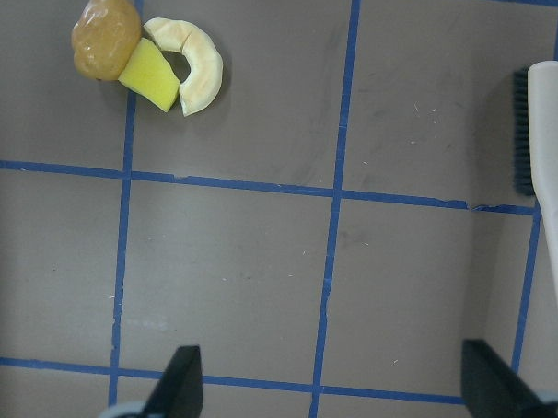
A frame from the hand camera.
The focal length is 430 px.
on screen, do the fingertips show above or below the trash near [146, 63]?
The fingertips appear below the trash near [146, 63] in the picture.
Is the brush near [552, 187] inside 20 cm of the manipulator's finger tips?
no
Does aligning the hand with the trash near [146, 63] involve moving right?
no
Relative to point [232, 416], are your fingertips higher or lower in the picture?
In the picture, the fingertips appear higher than point [232, 416].
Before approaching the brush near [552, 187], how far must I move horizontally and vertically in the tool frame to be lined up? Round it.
Move the gripper 25 cm right and 4 cm up.
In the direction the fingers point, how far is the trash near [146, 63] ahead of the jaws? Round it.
About 31 cm, forward only.
